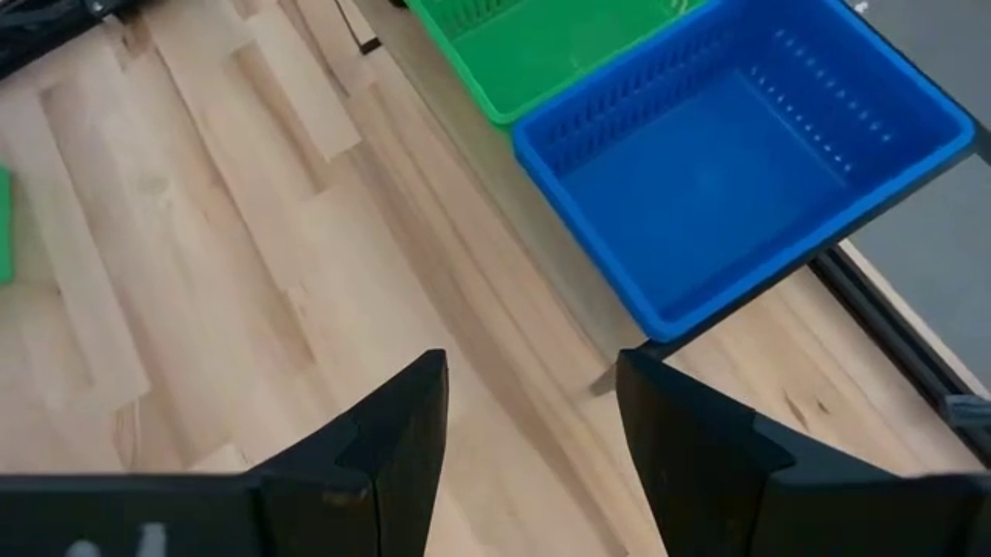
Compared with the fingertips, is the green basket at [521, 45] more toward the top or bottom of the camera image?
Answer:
top
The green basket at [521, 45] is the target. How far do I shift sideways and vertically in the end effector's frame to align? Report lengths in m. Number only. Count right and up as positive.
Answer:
[0.007, 0.084]
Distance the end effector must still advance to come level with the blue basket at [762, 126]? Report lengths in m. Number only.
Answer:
0.186
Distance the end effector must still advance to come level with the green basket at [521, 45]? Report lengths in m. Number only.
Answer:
0.249
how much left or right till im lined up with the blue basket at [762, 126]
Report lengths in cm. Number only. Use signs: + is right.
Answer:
13.4
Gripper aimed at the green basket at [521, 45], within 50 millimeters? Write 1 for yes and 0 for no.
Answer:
0
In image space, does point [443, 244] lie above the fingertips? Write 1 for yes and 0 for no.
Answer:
1
